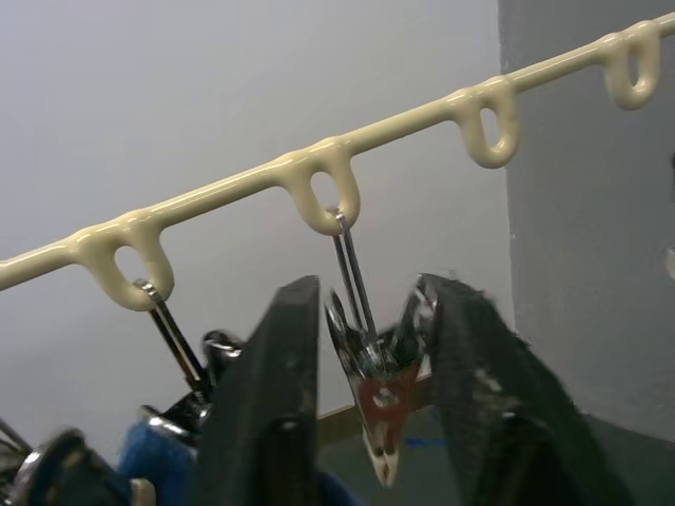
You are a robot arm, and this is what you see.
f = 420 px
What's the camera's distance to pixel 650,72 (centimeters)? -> 12.8 centimeters.
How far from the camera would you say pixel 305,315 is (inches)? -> 3.2 inches.
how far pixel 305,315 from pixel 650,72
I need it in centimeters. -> 13.3 centimeters.
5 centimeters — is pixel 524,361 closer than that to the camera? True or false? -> False.
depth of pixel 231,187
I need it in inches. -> 4.3 inches.
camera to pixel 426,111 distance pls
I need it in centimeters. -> 12.1 centimeters.
